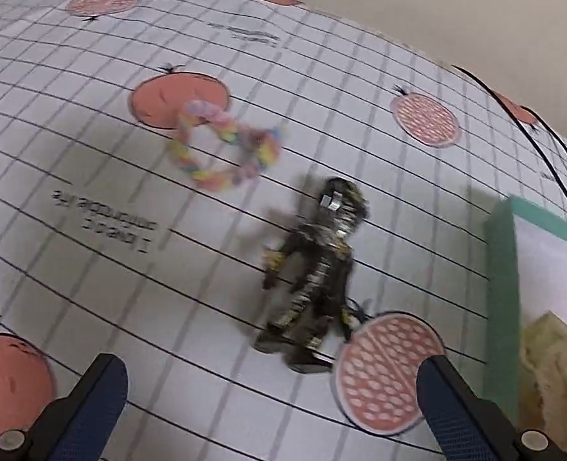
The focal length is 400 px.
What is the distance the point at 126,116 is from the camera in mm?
237

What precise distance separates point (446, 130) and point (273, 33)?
17.4 centimetres

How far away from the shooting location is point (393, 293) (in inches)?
8.32

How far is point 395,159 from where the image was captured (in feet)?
0.885

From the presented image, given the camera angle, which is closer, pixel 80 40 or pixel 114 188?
pixel 114 188

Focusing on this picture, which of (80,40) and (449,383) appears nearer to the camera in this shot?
(449,383)

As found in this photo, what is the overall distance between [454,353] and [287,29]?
0.306 metres

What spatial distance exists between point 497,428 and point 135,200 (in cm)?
19.7

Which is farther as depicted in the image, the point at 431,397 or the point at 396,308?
the point at 396,308

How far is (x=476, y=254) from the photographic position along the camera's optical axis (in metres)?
0.242

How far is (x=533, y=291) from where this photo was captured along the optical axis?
233 mm

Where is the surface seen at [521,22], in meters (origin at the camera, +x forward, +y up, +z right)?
(0.328, 0.229, 0.259)

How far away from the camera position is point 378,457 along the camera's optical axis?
0.162 m

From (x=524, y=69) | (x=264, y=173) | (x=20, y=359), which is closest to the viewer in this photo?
(x=20, y=359)

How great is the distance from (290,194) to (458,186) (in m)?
0.133

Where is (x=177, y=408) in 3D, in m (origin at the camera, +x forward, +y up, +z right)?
(0.156, -0.078, -0.046)

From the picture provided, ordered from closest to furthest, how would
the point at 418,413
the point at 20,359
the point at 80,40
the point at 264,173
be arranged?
the point at 20,359
the point at 418,413
the point at 264,173
the point at 80,40

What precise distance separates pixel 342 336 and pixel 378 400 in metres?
0.038

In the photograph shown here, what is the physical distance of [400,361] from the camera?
0.626ft

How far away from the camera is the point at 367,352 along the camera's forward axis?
0.622ft

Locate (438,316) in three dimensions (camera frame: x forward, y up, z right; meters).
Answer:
(0.210, -0.048, 0.089)

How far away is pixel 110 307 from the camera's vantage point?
0.566ft

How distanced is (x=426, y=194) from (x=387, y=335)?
110mm
